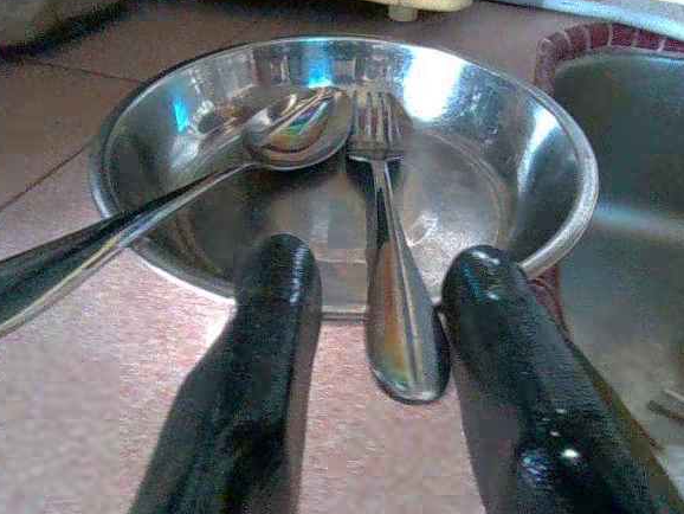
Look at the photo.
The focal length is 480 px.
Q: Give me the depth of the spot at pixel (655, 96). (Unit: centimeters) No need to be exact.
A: roughly 32 cm
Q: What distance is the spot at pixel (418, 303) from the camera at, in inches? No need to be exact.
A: roughly 4 in
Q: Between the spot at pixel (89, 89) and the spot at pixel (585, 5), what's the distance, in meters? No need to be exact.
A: roughly 0.32 m
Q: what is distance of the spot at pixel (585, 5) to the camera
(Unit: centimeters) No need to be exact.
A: roughly 32 cm
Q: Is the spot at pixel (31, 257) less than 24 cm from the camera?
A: yes
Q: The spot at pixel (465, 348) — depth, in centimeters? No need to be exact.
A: roughly 8 cm
